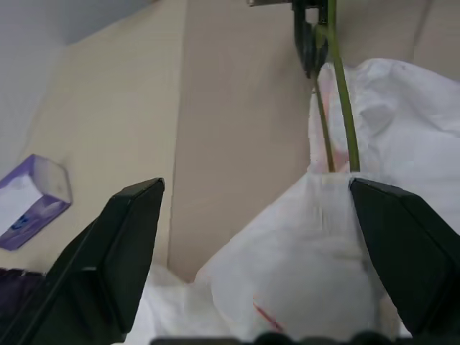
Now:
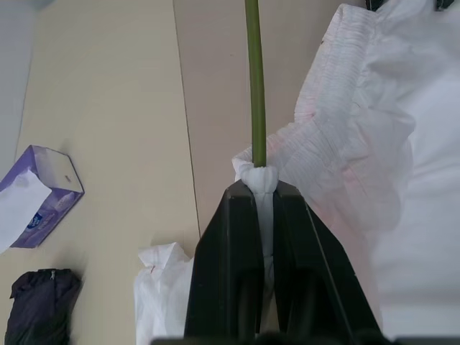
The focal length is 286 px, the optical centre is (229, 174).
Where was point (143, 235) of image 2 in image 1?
hidden
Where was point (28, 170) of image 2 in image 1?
[25, 174]
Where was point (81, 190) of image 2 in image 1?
[69, 201]
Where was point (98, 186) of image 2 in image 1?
[87, 199]
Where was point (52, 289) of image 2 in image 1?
[20, 289]
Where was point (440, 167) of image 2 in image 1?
hidden
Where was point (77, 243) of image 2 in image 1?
[54, 249]
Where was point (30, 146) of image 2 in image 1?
[32, 155]
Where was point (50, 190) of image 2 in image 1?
[41, 195]
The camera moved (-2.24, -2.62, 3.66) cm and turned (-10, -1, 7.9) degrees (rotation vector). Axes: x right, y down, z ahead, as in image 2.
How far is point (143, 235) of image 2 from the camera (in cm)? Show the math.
Same point in image 1: hidden, so can't triangulate
Estimated depth ~ 34.2 cm
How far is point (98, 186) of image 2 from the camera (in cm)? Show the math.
Same point in image 1: (87, 199)
Lens distortion: small
With the camera's turn undone = (87, 199) rotated by (10, 1, -7.9) degrees = (95, 168)
Shift in y = 168 - 186 = -18 px
Pixels from centre = 168 - 174 = -6 px
Depth = (focal length * move down - pixels from centre * move ahead) / shift = (286 * (-2.62) - (-6) * 3.66) / (-18) = (-749.32 - (-21.96)) / (-18) = -727.36 / (-18) = 40.4 cm
